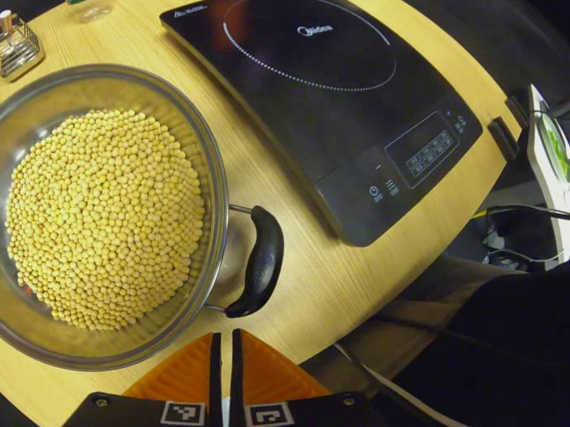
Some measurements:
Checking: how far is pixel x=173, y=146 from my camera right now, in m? about 0.186 meters
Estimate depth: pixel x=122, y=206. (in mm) about 174 millimeters
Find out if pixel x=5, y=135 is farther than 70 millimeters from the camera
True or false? true
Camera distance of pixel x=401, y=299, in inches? about 9.4 inches
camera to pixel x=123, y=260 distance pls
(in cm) about 17.0 centimeters
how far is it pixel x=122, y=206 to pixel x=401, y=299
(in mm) about 270 millimeters
